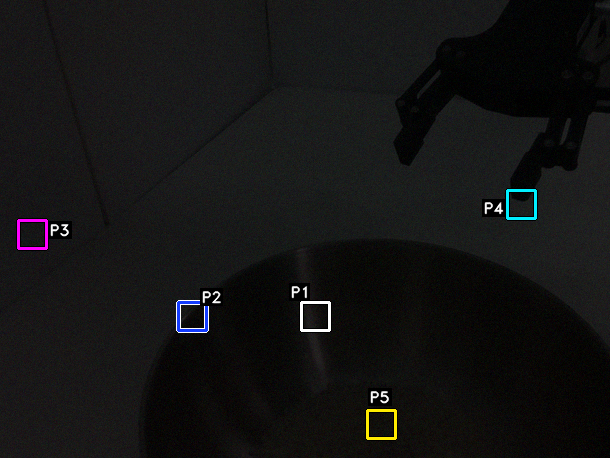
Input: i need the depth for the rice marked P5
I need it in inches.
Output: 13.8 inches
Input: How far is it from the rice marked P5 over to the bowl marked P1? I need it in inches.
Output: 3.0 inches
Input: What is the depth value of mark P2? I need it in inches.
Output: 12.1 inches
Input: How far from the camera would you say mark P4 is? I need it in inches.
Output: 21.7 inches
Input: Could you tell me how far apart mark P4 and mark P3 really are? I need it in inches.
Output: 17.1 inches
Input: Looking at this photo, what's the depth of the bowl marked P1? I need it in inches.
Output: 14.5 inches
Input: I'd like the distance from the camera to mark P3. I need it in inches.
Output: 18.9 inches
